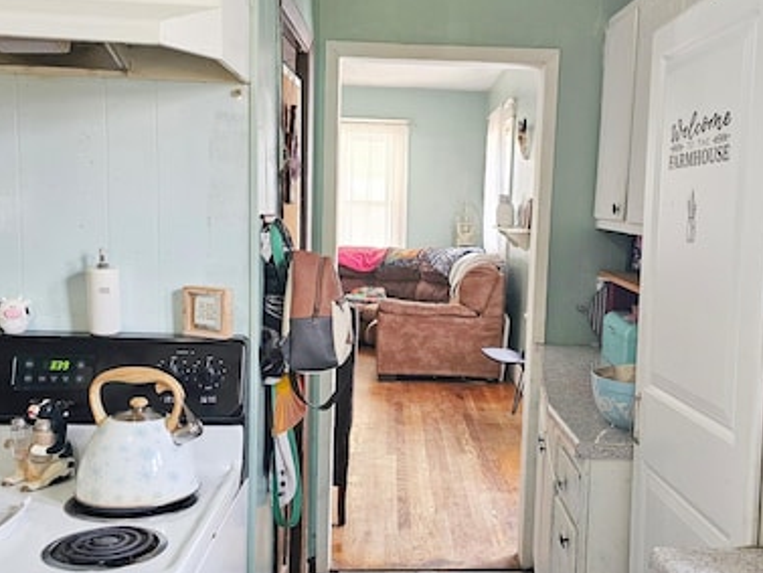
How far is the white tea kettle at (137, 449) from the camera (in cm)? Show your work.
Endpoints: (137, 366), (137, 514)
Real size ~ 24.9 cm
Size in the image = 514 - 366 = 148 px
Focal length ~ 900 px
Depth = focal length * real size / size in the image = 900 * 24.9 / 148 = 151.4 cm
